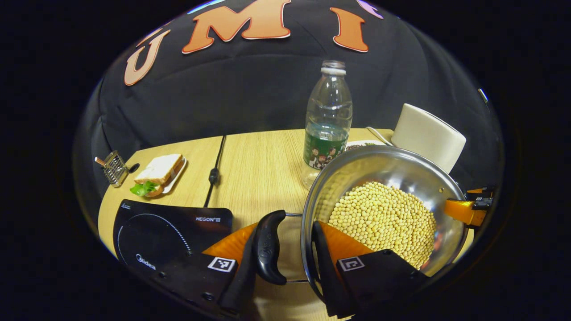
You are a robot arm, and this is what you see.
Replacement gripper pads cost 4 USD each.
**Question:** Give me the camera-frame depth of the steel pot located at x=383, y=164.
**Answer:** I'd say 17.9 cm.

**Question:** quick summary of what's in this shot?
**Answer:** A wrist-camera view of a gripper by a shiny metal pot of yellow beans on a wooden table, with a plastic bottle, a sandwich, a small grater and a black cooktop nearby.

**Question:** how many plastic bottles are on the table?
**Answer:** There is one plastic bottle.

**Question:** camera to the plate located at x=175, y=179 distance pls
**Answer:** I'd estimate 23.8 cm.

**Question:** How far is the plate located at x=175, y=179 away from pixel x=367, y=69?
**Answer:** Looks like 60.3 cm.

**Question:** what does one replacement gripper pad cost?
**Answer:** One replacement gripper pad costs 4 USD.

